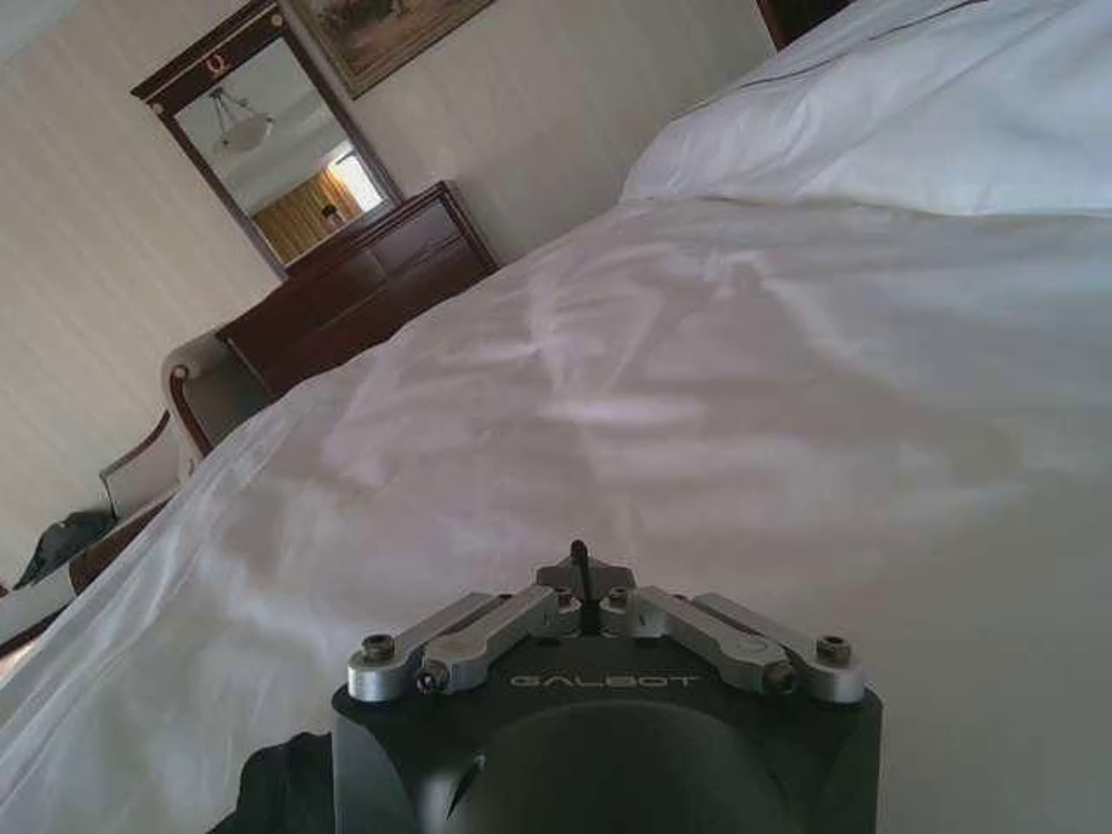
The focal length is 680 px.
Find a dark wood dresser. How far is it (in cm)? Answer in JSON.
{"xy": [376, 296], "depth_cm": 287.1}
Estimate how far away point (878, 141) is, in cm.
47.8
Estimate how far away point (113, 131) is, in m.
3.00
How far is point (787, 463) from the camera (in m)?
0.28
